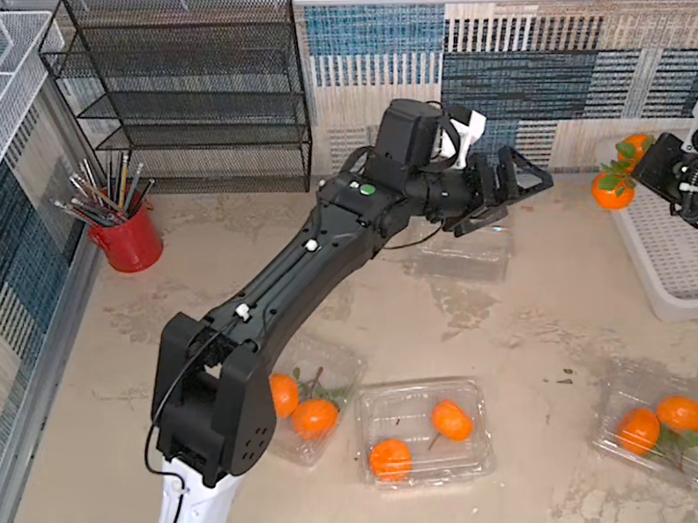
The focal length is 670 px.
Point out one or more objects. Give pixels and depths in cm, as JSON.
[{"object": "orange middle container", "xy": [448, 416], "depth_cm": 88.8}, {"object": "orange left container", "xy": [314, 419], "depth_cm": 87.7}, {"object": "orange right container", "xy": [638, 430], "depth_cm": 85.9}]
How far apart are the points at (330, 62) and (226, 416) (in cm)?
69.7
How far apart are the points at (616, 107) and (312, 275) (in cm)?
77.1
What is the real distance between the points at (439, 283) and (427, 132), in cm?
42.4
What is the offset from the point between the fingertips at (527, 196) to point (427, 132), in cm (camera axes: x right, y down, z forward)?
-13.0, -5.8, -13.1
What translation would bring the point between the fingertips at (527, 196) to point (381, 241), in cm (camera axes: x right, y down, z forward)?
-17.9, 5.7, -15.3
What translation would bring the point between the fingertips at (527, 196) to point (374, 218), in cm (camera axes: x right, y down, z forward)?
-18.4, 3.5, -18.0
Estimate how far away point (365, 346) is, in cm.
102.1
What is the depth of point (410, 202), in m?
0.695
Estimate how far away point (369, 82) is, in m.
1.116
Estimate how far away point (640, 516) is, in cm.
85.9
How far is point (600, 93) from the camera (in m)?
1.147
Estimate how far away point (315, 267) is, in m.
0.616
